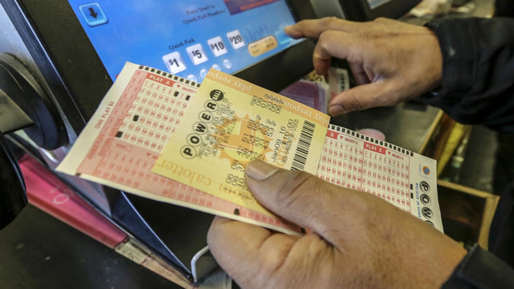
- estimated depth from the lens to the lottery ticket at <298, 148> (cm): 25
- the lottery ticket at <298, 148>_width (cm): 7
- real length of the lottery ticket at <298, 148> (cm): 19
